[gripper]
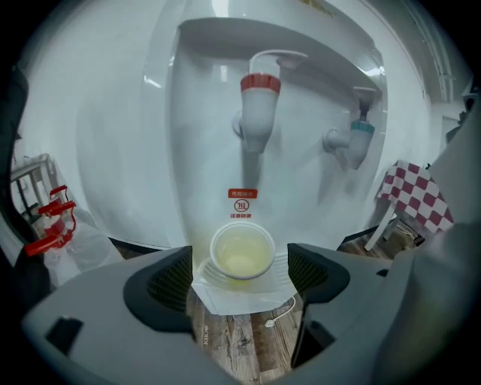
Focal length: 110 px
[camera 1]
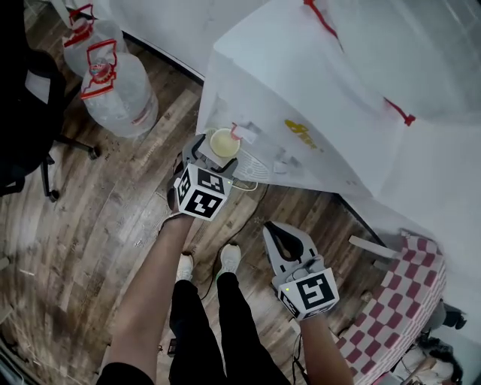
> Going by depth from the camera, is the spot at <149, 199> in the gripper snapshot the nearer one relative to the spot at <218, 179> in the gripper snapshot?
No.
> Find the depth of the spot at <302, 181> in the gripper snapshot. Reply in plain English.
The spot at <302, 181> in the gripper snapshot sits about 12.2 centimetres away.
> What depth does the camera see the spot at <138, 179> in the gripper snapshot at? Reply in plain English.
Maybe 33.2 centimetres.
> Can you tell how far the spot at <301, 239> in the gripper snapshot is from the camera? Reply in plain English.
Around 16.8 centimetres.
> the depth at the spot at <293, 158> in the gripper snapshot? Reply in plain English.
Approximately 11.0 centimetres.
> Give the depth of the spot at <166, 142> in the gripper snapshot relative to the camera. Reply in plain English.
It's 8.0 centimetres away.
